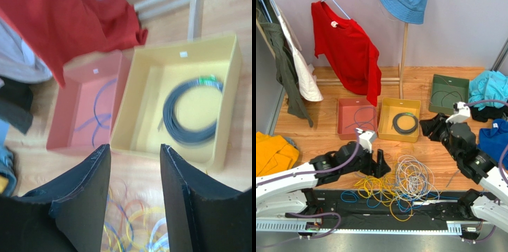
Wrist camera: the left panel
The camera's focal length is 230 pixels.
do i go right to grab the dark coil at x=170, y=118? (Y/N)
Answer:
Y
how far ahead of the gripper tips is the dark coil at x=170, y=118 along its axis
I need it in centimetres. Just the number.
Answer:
18.0
